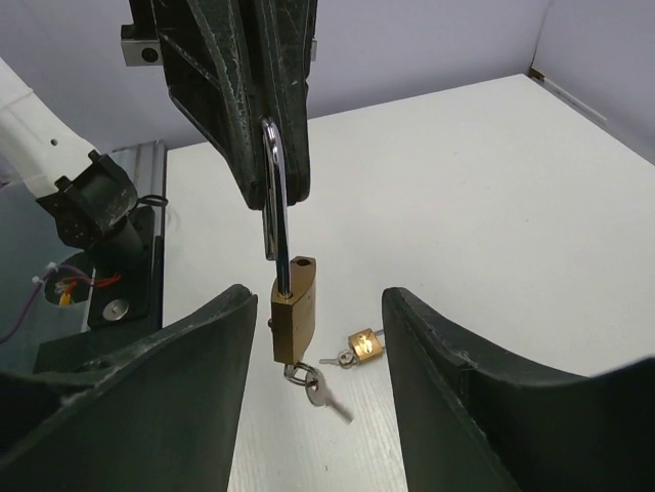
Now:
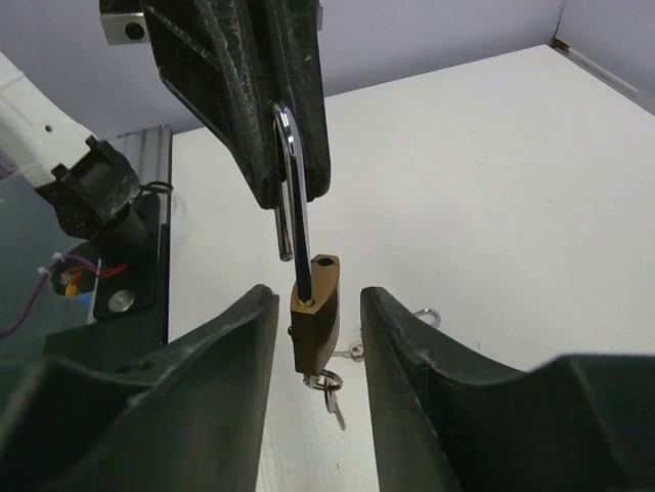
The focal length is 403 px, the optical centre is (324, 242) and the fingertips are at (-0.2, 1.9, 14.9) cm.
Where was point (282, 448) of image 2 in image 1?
[273, 451]
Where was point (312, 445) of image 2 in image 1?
[302, 449]
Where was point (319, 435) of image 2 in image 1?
[309, 439]
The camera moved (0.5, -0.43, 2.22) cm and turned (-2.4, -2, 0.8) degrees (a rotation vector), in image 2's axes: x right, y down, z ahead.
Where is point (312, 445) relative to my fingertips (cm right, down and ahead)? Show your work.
Same point in image 1: (302, 449)
Lens distortion: small
With the camera's turn undone = (302, 449) rotated by (2.4, 2, -0.8) degrees = (319, 428)
Disparity in y = 428 - 445 = -17 px
Pixels from centre = 428 - 242 = 186 px
Depth = (focal length * move down - pixels from centre * move ahead) / disparity = (403 * (-0.43) - 186 * 2.22) / (-17) = (-173.29 - 412.92) / (-17) = -586.21 / (-17) = 34.5 cm
Right of the camera = (x - centre x) * depth / focal length = (312 - 324) * 34.5 / 403 = -1.0 cm
Down from the camera = (y - centre y) * depth / focal length = (445 - 242) * 34.5 / 403 = 17.4 cm
From the fingertips = (right, down, depth) - fingertips = (-1.0, 17.4, 34.5) - (-0.2, 1.9, 14.9) = (-0.8, 15.5, 19.6) cm
Between the fingers? no
